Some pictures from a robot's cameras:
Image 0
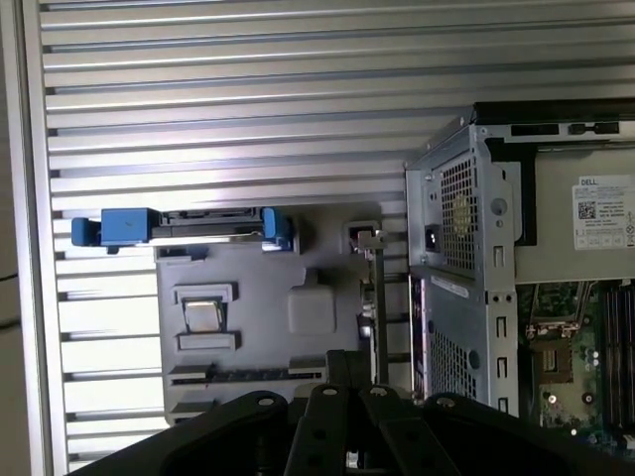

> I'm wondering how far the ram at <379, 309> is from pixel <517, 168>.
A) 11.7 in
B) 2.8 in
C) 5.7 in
C
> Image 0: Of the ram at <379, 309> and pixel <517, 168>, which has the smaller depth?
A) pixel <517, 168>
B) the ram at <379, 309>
A
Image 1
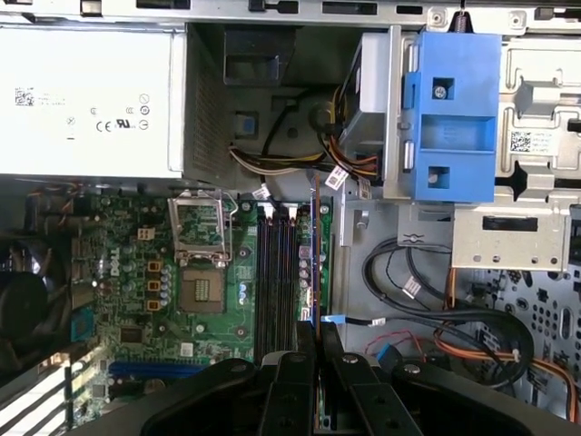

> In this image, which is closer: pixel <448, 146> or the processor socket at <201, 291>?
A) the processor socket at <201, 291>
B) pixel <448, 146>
B
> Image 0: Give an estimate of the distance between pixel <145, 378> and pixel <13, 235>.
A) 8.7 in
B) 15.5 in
A
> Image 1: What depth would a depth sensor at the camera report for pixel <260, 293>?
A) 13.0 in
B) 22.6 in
A
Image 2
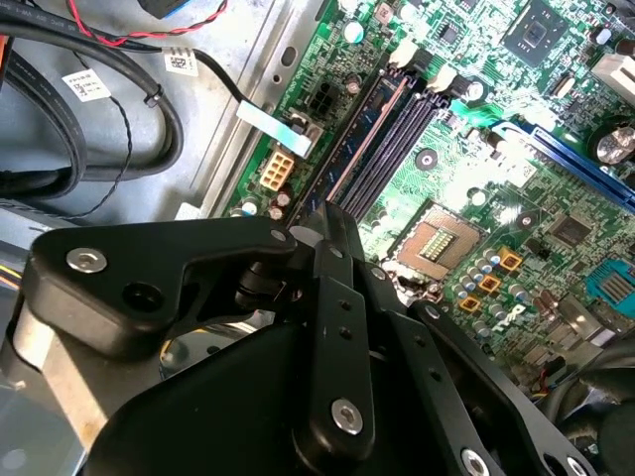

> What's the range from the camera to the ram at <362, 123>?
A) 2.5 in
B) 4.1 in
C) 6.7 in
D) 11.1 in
C
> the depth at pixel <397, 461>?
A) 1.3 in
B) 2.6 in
B
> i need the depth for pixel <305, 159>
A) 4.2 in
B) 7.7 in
B
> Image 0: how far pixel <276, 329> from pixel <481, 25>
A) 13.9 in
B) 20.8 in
A
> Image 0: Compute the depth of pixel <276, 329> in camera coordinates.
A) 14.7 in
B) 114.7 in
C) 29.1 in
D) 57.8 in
A
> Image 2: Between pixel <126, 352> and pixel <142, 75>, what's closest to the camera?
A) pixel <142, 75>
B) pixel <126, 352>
B
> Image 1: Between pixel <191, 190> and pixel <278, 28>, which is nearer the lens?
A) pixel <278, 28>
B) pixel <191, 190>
A
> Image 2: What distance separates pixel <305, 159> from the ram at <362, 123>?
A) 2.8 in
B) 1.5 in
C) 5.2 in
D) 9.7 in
B
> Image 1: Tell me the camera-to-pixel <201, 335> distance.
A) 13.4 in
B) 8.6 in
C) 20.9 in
A
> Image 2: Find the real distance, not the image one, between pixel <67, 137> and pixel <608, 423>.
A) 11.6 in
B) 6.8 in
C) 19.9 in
A
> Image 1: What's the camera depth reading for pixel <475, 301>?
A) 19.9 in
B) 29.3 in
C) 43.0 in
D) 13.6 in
D
